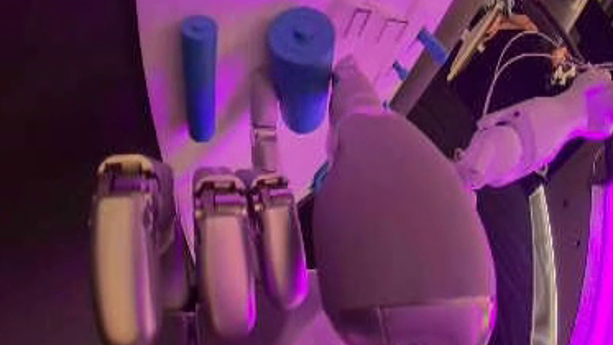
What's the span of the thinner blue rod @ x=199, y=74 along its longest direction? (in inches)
1.9 in.
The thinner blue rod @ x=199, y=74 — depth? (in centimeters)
7.6 cm.
